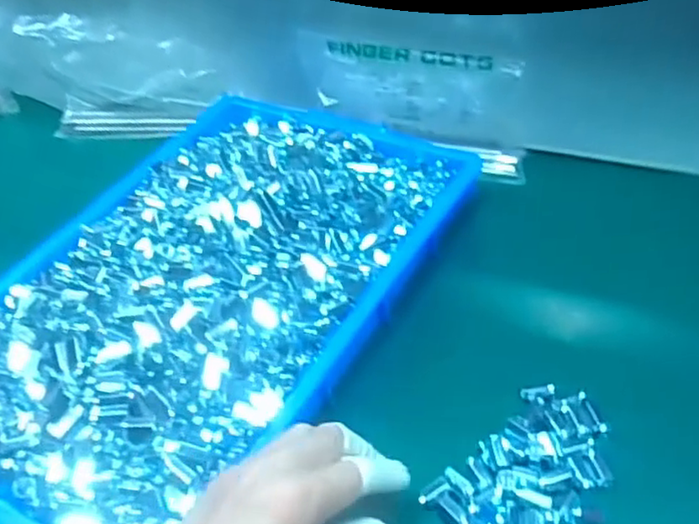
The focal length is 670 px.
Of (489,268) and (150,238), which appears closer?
(150,238)

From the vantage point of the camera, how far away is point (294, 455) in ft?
1.151

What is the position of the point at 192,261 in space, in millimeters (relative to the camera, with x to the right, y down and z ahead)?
(-106, 0, 457)

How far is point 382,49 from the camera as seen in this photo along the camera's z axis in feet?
1.953

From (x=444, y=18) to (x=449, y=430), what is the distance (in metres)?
0.396

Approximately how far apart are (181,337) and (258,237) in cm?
9.3

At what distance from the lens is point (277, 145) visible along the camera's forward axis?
582 mm

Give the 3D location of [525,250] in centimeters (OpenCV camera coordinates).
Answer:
(16.4, -1.1, 61.6)

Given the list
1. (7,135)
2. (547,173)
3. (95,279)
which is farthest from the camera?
(7,135)

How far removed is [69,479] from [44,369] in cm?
7.8

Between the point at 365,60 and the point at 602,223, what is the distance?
0.260 m

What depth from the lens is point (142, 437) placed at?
1.324 ft

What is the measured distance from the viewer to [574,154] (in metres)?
0.600

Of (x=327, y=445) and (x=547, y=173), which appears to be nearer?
(x=327, y=445)

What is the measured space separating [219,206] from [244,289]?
7.7cm

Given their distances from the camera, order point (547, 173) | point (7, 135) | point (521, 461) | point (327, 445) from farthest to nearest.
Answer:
1. point (7, 135)
2. point (547, 173)
3. point (521, 461)
4. point (327, 445)

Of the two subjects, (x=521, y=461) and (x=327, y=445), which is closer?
(x=327, y=445)

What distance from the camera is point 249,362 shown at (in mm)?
433

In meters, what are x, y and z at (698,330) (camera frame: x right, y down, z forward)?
(0.293, 0.057, 0.549)

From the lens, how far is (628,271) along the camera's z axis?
0.581 meters

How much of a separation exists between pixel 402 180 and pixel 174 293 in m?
0.222

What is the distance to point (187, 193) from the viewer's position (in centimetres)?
53.1

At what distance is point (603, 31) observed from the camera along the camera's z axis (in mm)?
585
